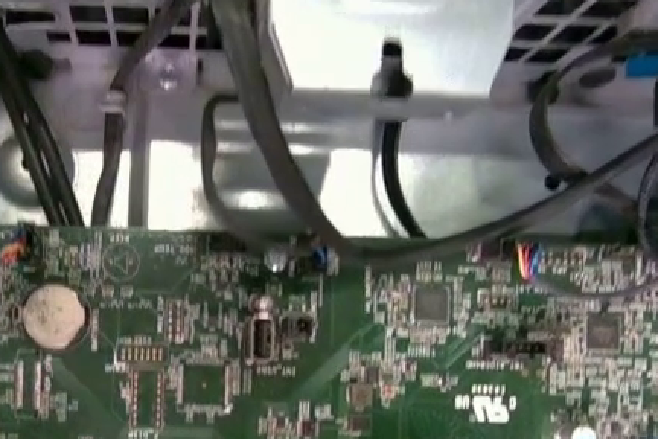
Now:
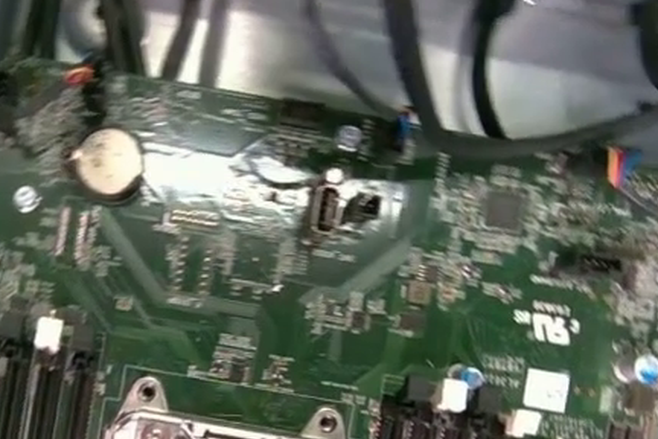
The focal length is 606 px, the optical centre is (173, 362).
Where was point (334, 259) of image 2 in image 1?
[277, 375]
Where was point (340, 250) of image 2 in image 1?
[282, 365]
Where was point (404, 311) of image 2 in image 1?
[350, 414]
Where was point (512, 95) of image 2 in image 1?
[429, 184]
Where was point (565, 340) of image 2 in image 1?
[505, 418]
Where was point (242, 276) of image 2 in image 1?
[194, 403]
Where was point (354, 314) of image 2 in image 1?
[303, 424]
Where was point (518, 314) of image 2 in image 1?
[458, 400]
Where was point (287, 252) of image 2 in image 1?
[232, 374]
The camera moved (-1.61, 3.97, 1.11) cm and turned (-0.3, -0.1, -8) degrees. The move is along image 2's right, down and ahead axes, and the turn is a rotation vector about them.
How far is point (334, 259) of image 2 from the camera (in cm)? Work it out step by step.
In image 1: (277, 375)
Lens distortion: small
Without the rotation = (277, 375) rotated by (0.3, 0.1, 8) degrees = (275, 386)
Disparity in y = 386 − 259 = 127 px
Pixels from centre = 386 − 362 = 24 px
Depth = (focal length × move down − pixels from centre × move ahead) / disparity = (606 × 3.97 − 24 × 1.11) / 127 = (2405.82 − 26.64) / 127 = 2379.18 / 127 = 18.7 cm
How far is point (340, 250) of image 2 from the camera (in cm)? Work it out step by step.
In image 1: (282, 365)
Lens distortion: small
Without the rotation = (282, 365) rotated by (0.3, 0.1, 8) degrees = (282, 377)
Disparity in y = 377 − 250 = 127 px
Pixels from centre = 377 − 362 = 15 px
Depth = (focal length × move down − pixels from centre × move ahead) / disparity = (606 × 3.97 − 15 × 1.11) / 127 = (2405.82 − 16.65) / 127 = 2389.17 / 127 = 18.8 cm
